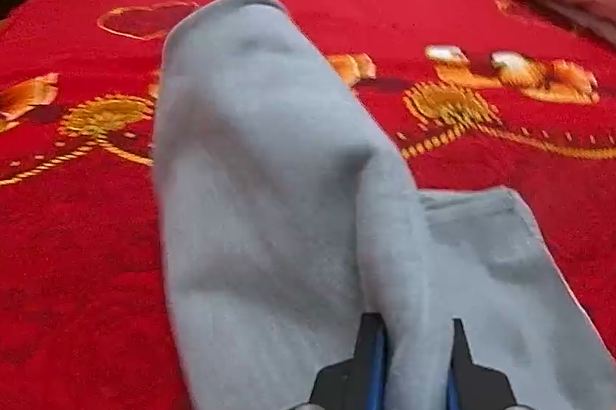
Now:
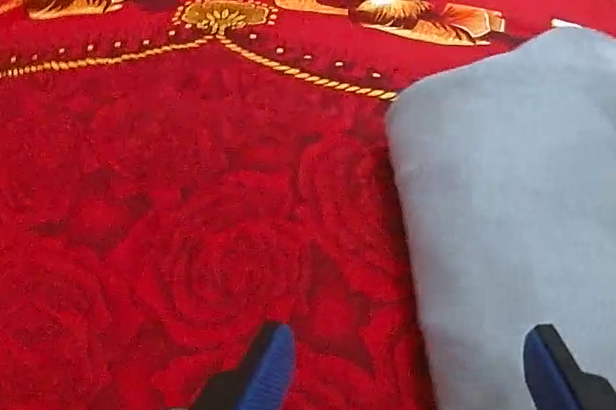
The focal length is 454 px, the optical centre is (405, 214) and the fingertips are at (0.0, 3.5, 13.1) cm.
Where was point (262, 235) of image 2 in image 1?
[147, 332]
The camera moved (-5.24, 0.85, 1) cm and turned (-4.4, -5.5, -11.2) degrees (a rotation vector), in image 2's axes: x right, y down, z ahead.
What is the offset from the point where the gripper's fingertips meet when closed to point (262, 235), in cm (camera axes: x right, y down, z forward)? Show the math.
Same point in image 1: (147, 332)
Lens distortion: too large to triangulate
Estimated depth ≈ 19.8 cm
Right of the camera ≈ -6.5 cm
Down from the camera ≈ 1.0 cm
From the fingertips = (right, down, depth) - fingertips = (-6.5, 1.0, 19.8) - (0.0, 3.5, 13.1) = (-6.5, -2.5, 6.7) cm
Would the fingertips close on that exact spot? no
